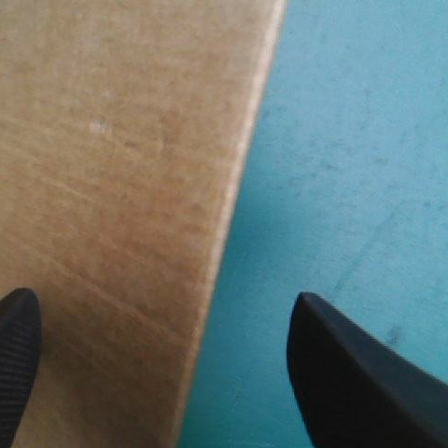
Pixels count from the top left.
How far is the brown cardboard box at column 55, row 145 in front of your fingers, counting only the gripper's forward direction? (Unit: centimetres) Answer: 2.1 centimetres or so.
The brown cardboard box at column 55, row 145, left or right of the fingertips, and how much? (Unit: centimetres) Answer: Roughly 3.0 centimetres to the left for the brown cardboard box at column 55, row 145.
